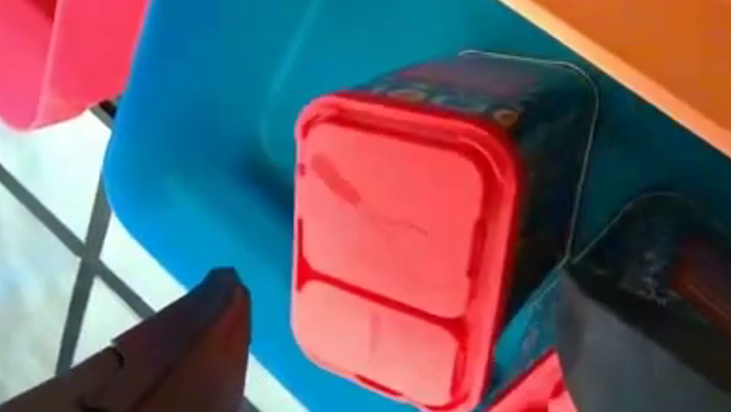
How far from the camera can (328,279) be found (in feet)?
0.423

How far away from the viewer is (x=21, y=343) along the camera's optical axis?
2192 millimetres

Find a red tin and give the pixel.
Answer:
[423,255]

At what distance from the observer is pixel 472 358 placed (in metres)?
0.117

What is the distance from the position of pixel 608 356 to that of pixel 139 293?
1757mm

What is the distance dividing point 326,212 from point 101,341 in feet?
6.529

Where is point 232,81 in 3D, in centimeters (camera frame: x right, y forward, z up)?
(-4.5, 20.3, 4.2)

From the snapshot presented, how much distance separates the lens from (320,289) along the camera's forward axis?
13.0 centimetres

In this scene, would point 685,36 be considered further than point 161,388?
Yes

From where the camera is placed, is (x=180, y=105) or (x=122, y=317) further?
(x=122, y=317)

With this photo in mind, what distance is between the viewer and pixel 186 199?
200mm

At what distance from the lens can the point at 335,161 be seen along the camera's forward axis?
0.119 m

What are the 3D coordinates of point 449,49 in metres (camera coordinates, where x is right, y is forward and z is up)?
(0.025, 0.183, 0.047)

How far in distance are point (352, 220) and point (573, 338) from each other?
0.152 feet

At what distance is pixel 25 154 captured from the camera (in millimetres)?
1797

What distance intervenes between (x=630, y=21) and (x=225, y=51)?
0.125m

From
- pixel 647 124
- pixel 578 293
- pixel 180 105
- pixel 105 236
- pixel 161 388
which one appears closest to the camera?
pixel 161 388

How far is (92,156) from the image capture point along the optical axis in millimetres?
1620
